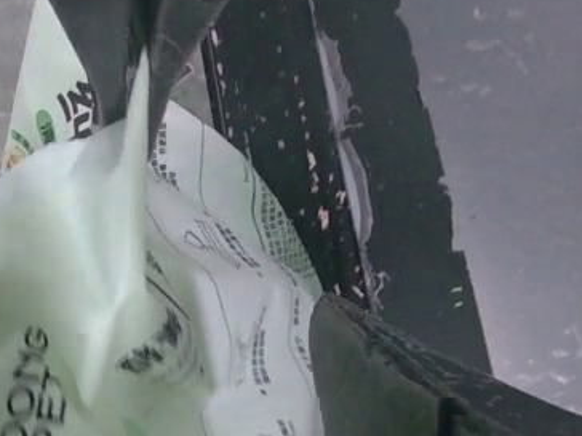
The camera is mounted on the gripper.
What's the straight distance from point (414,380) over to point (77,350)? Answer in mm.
86 mm

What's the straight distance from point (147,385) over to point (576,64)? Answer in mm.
346 mm

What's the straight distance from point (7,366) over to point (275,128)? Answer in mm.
275 mm

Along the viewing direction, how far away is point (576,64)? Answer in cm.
43.6 cm

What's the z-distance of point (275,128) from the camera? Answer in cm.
40.8 cm

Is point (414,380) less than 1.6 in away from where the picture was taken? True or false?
false

